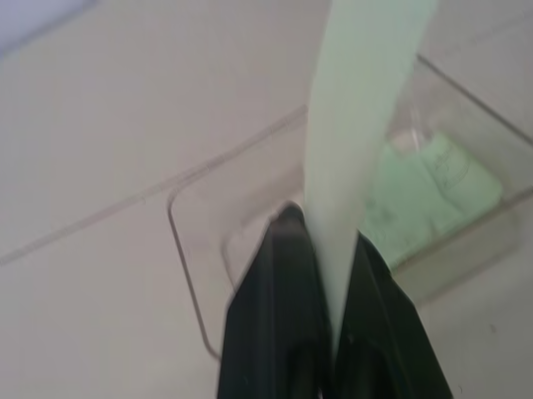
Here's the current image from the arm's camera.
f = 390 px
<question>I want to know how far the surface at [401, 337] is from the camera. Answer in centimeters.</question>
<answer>Approx. 6.1 centimeters</answer>
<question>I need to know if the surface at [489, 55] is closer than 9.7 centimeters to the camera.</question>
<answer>No</answer>
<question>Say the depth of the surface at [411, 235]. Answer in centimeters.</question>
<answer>Approx. 19.7 centimeters</answer>
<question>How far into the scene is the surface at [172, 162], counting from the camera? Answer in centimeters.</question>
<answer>Approx. 30.9 centimeters</answer>
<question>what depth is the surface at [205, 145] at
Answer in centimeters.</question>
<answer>Approx. 30.3 centimeters</answer>
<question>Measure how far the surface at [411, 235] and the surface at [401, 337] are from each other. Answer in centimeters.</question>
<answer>Approx. 14.6 centimeters</answer>
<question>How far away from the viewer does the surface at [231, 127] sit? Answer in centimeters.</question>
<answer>Approx. 30.1 centimeters</answer>
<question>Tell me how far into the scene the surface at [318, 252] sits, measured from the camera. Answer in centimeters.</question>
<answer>Approx. 7.4 centimeters</answer>
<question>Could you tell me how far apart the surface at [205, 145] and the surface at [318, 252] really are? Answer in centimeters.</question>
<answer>Approx. 24.2 centimeters</answer>
